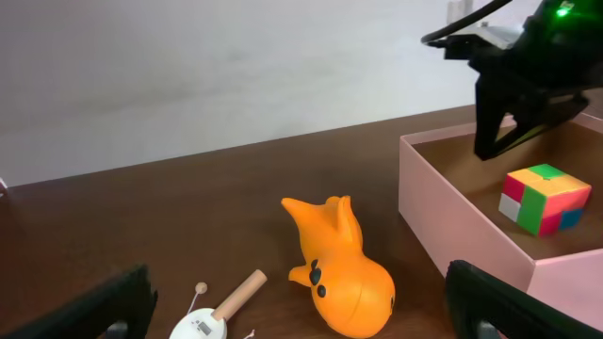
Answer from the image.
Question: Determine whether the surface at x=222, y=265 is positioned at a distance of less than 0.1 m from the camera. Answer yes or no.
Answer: No

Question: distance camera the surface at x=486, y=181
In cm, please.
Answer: About 35.9 cm from the camera.

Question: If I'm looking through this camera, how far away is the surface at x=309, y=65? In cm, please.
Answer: The depth is 57.2 cm.

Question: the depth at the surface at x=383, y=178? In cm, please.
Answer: 44.5 cm, roughly.

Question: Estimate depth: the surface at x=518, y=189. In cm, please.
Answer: Looks like 31.2 cm.

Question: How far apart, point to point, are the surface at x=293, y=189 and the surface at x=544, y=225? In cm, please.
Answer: Close to 29.8 cm.

